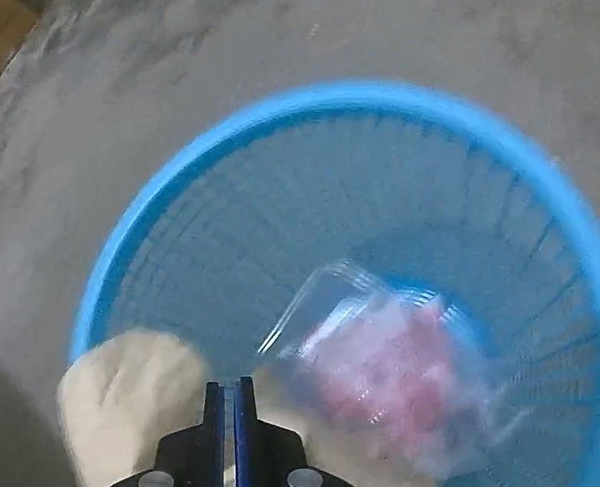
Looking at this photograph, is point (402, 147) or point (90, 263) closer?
point (402, 147)

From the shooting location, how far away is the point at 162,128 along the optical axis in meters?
0.556

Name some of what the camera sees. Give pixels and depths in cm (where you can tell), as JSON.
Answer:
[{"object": "blue basket", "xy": [582, 216], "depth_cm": 13.6}, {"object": "clear wrapper", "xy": [388, 374]}]

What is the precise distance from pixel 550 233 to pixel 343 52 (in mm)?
395

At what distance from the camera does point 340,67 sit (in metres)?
0.477

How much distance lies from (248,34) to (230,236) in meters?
0.406

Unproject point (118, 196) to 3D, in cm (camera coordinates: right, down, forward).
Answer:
(-23.6, -6.6, 54.8)

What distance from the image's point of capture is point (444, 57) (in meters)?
0.432

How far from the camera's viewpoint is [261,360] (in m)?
0.323

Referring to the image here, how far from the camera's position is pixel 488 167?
6.80 inches

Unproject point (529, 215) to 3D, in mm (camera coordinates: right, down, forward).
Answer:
(96, -14, 166)

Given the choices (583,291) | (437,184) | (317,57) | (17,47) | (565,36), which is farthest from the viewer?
(17,47)

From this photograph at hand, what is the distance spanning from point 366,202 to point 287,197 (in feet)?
0.158

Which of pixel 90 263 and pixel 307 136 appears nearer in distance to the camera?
pixel 307 136

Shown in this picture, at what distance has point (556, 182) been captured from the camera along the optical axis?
5.66 inches

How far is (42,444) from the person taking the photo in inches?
18.44

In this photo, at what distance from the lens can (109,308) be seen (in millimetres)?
217

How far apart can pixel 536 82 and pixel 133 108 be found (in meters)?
0.530
